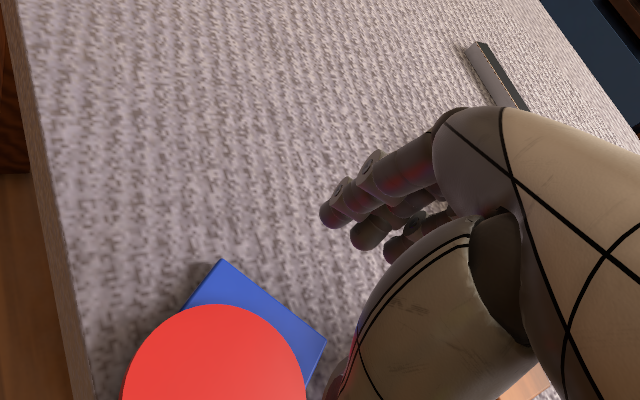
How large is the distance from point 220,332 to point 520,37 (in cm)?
75.4

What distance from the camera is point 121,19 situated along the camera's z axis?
335mm

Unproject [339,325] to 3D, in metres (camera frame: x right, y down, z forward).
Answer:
(0.012, 0.080, 0.302)

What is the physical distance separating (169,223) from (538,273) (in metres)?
0.24

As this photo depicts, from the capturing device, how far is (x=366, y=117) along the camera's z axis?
0.43 m

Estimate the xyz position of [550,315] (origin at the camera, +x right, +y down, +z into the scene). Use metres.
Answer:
(0.033, 0.016, 0.067)

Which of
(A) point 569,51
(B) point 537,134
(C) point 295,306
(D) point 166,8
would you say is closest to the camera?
(B) point 537,134

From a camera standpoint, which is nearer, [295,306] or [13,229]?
[295,306]

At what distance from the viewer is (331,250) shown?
1.083ft

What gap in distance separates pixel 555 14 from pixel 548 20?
3.094 ft

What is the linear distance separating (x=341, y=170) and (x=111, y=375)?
222mm

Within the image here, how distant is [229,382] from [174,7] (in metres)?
0.29

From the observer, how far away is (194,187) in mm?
296

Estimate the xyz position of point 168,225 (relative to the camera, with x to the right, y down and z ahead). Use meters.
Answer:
(-0.088, 0.015, 0.274)

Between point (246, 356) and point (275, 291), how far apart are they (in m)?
0.06

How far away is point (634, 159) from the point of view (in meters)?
0.08

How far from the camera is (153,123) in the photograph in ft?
1.00

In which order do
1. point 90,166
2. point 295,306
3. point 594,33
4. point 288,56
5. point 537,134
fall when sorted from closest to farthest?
point 537,134 < point 90,166 < point 295,306 < point 288,56 < point 594,33

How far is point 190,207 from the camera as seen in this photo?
11.31 inches

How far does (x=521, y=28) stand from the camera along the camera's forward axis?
0.82m

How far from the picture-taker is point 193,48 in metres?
0.36

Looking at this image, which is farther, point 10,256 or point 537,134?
point 10,256

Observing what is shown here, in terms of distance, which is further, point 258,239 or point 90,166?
point 258,239
